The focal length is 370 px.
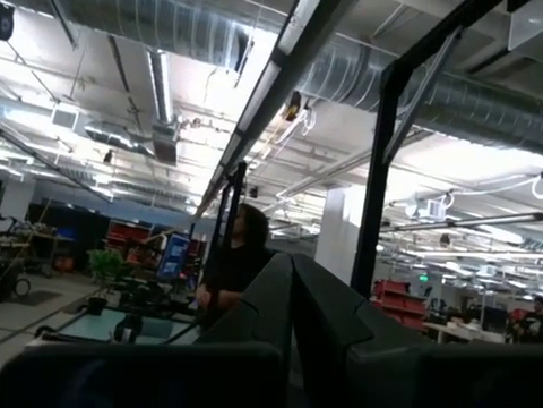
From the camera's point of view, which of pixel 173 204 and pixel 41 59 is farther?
pixel 173 204

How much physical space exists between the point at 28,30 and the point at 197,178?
9.558 ft

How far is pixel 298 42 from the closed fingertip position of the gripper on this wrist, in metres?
1.69

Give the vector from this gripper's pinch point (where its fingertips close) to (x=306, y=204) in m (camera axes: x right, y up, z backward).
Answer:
(0.531, 0.009, -5.710)

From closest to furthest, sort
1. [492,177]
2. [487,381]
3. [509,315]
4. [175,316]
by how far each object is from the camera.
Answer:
[487,381] → [175,316] → [492,177] → [509,315]

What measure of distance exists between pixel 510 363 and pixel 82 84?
4994mm

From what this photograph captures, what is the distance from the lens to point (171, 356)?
0.03 meters

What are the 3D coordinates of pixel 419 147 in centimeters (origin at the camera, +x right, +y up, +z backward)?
(155.0, 58.8, -390.2)

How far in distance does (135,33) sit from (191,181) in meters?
3.56

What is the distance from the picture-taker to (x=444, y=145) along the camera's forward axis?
376.6 cm

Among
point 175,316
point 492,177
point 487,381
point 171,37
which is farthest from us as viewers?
point 492,177

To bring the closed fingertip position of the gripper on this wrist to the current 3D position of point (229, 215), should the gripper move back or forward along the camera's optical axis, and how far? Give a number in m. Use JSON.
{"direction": "forward", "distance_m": 1.800}

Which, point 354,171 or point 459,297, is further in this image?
point 459,297

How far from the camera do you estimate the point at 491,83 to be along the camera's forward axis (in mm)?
2653

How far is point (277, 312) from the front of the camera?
0.07m

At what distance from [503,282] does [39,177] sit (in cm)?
754.5

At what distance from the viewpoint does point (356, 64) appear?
2344mm

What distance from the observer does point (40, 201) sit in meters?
5.70

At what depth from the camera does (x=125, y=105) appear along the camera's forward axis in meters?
4.58

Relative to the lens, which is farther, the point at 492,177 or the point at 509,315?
the point at 509,315

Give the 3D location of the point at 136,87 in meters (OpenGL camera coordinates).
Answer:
(-1.540, 1.317, -4.118)

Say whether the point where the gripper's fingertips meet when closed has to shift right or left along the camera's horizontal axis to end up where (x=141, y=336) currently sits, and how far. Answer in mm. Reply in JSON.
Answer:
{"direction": "left", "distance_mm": 695}

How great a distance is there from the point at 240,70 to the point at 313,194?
11.500ft

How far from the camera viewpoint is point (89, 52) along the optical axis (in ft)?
11.65

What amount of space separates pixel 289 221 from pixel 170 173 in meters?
2.02

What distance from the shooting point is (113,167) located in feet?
18.68

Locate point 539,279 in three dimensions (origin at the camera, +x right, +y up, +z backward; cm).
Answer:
(411.3, -116.0, -570.6)
